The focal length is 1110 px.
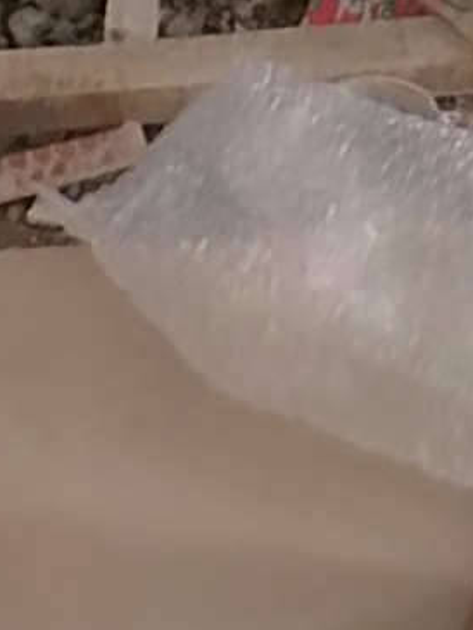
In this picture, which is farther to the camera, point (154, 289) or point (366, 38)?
point (366, 38)

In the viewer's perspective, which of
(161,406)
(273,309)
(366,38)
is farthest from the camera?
(366,38)

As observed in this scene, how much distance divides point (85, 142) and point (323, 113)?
142 mm

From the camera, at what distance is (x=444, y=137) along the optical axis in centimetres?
42.3

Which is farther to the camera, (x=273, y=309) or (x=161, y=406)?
(x=161, y=406)

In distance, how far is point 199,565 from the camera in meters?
0.420

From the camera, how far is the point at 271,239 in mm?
416

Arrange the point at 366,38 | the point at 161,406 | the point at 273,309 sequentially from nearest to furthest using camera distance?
the point at 273,309, the point at 161,406, the point at 366,38

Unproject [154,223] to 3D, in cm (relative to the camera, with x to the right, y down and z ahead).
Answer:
(-3.0, -3.5, 42.4)

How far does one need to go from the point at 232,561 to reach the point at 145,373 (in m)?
0.083

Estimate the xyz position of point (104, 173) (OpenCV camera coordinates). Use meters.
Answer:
(-0.061, -0.067, 0.531)

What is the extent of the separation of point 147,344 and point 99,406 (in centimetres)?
3.1

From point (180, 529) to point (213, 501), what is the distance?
1.6 cm

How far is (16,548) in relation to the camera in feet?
1.447

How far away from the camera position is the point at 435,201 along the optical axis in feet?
1.344

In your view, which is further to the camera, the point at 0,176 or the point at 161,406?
the point at 0,176

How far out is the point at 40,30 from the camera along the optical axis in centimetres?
57.6

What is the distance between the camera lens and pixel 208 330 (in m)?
0.413

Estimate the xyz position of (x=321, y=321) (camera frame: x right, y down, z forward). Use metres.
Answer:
(0.030, 0.002, 0.390)

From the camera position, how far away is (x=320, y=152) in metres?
0.435

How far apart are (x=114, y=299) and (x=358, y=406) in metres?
0.125

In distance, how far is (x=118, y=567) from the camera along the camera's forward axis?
0.428 metres

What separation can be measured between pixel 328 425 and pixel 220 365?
0.047 metres
